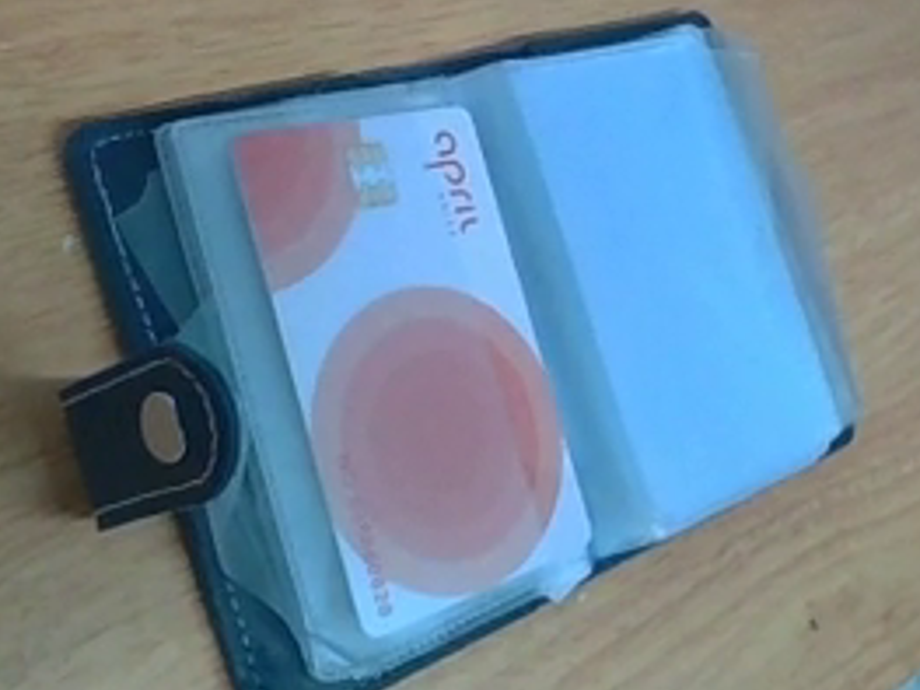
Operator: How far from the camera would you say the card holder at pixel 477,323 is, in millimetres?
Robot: Maybe 250 millimetres.
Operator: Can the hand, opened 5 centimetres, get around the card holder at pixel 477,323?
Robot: no
